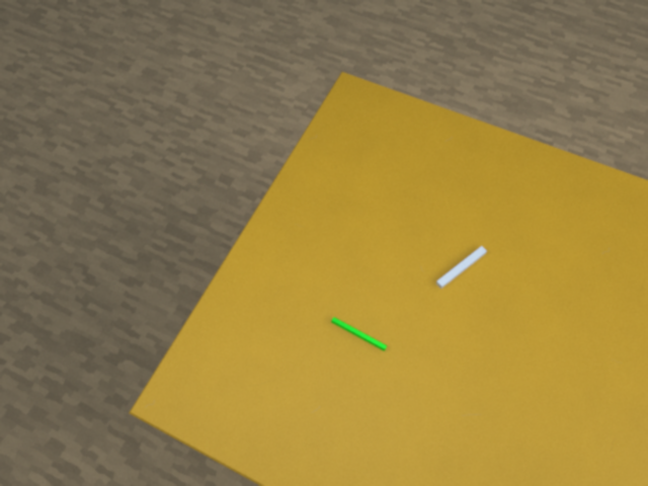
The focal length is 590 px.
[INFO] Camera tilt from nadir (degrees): 27
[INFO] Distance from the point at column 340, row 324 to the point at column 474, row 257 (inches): 7.1
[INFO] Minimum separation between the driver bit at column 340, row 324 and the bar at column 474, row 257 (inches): 3.8
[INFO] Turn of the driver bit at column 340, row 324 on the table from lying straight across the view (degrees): 30
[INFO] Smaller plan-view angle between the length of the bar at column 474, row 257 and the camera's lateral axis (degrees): 38
